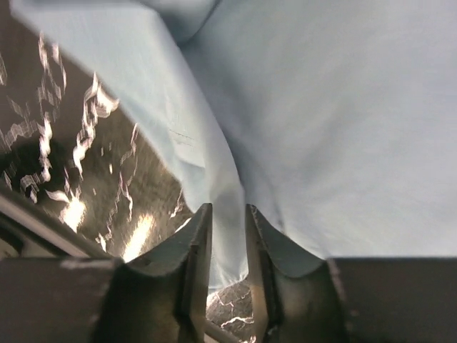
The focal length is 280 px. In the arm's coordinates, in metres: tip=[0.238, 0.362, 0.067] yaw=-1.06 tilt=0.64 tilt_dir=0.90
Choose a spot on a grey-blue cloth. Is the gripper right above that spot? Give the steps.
Grey-blue cloth: at (323, 101)
Spot straight below the gripper: (248, 182)
Gap right in the picture ~ 0.046 m
Gap up in the picture ~ 0.055 m
Picture right, in the arm's axes = (cos(yaw), sin(yaw)) = (cos(-1.06), sin(-1.06)) = (0.489, -0.872)
Picture up, in the arm's axes = (-sin(yaw), cos(yaw)) = (0.872, 0.489)
Move = gap right * picture right + gap up * picture up = 0.046 * (0.489, -0.872) + 0.055 * (0.872, 0.489) = (0.070, -0.013) m
Goal = tip + move = (0.238, 0.362) + (0.070, -0.013) = (0.308, 0.349) m
Distance to move = sqrt(0.070**2 + (-0.013)**2) = 0.071 m
Lined up (within 0.02 m)? 0.071 >= 0.02, so no
